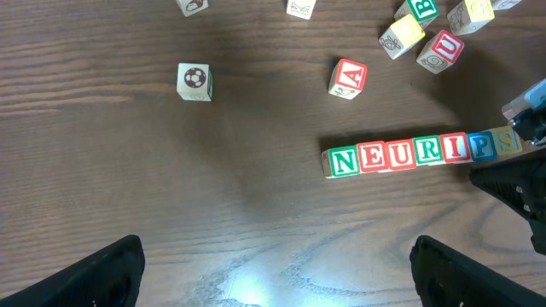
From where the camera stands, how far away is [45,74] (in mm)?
294

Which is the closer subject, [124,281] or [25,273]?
[124,281]

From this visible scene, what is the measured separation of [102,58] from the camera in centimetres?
30.1

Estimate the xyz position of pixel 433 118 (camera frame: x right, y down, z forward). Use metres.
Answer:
(0.184, -0.040, 0.321)

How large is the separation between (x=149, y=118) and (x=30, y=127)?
122 millimetres

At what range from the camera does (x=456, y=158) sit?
0.28m

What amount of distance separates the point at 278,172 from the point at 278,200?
0.098 ft

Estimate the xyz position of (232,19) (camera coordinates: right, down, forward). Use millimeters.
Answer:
(-50, -154, 317)

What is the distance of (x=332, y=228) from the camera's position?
0.30 m

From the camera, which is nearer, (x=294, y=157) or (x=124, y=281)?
(x=124, y=281)

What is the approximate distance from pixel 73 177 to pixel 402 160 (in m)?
0.34

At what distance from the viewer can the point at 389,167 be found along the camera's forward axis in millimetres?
277

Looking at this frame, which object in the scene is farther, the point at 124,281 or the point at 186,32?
the point at 186,32

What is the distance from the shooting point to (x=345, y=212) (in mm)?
300

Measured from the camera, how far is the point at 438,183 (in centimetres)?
31.3

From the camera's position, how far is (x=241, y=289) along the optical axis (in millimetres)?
283

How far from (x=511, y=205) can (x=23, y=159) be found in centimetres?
48.8

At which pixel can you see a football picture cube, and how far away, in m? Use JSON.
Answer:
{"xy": [194, 81], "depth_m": 0.274}
